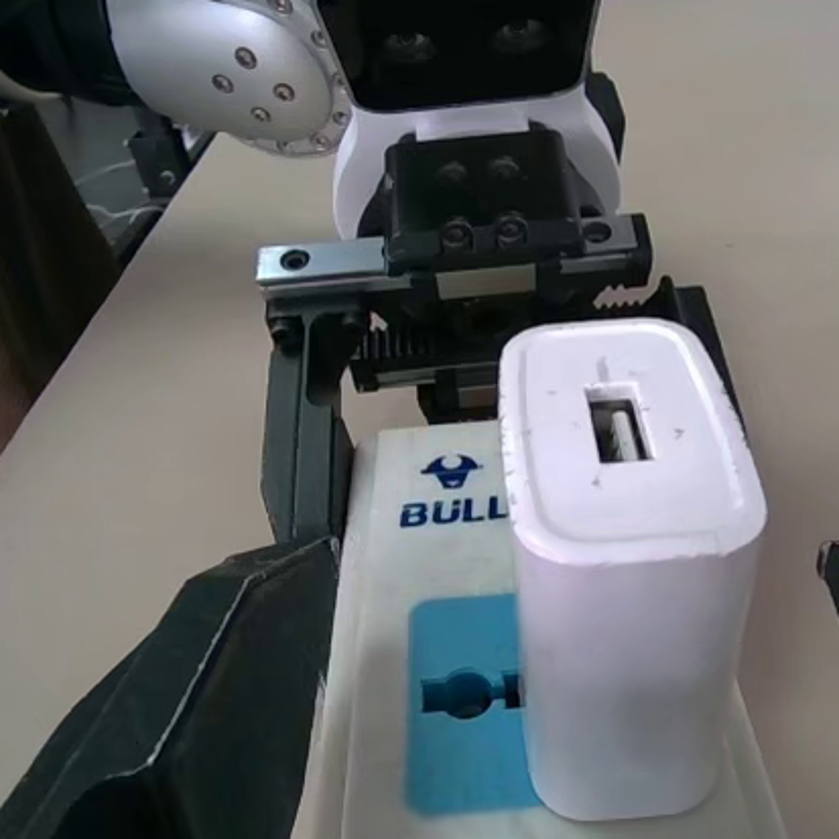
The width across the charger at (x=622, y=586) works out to 22mm.
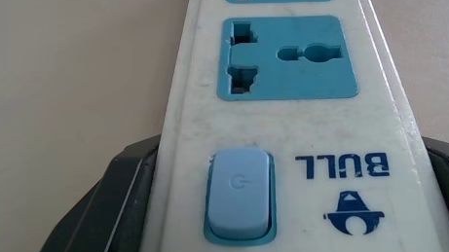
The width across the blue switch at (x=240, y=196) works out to 12mm.
